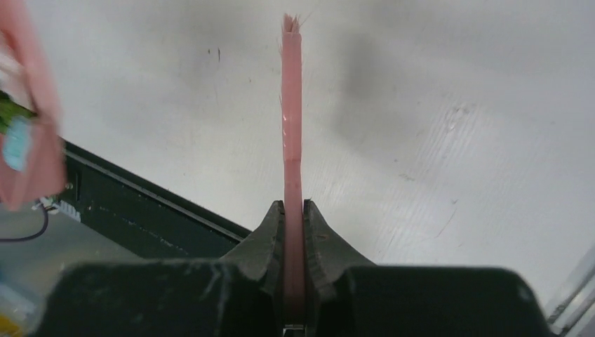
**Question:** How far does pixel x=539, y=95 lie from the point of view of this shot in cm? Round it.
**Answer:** 30 cm.

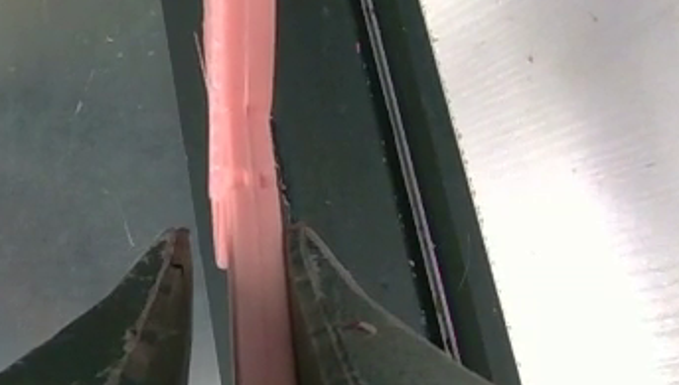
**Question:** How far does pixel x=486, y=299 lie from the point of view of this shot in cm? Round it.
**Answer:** 36 cm.

